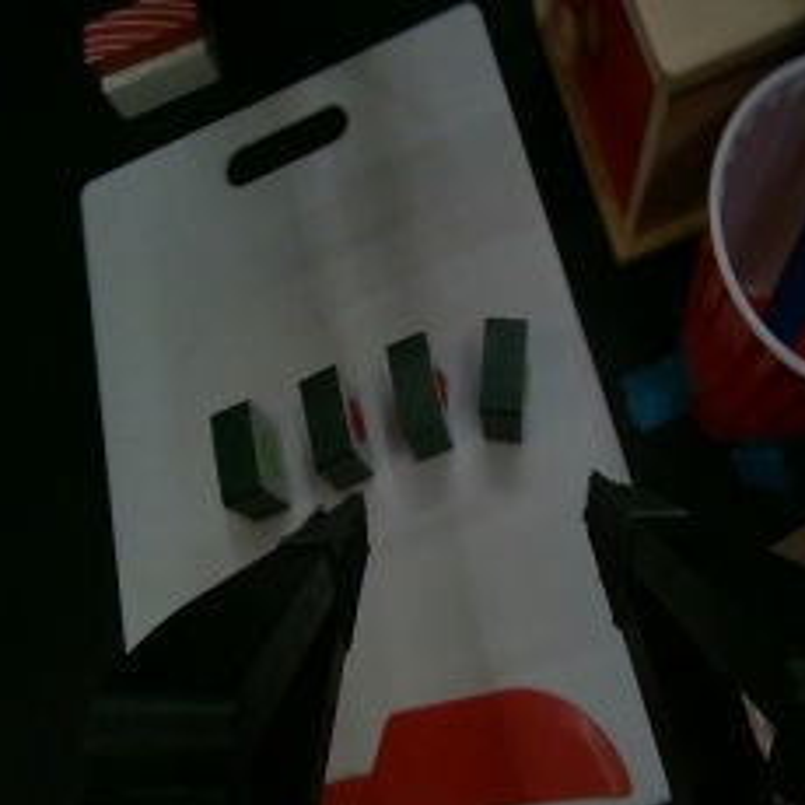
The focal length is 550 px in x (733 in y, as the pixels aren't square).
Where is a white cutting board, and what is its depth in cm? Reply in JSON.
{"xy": [208, 295], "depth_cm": 34.2}
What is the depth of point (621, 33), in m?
0.25
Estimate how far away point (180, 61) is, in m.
0.37
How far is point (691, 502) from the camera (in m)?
0.27
